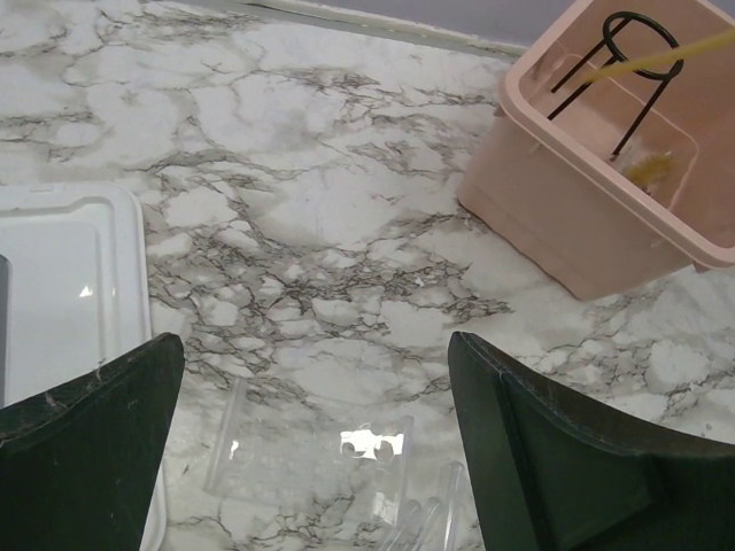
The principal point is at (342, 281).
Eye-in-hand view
Question: Find the displacement vector from the gripper fingertips to the white lid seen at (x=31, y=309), in inches, with components along the camera axes, x forward, y right, z up.
Answer: [7.8, -8.3, 0.0]

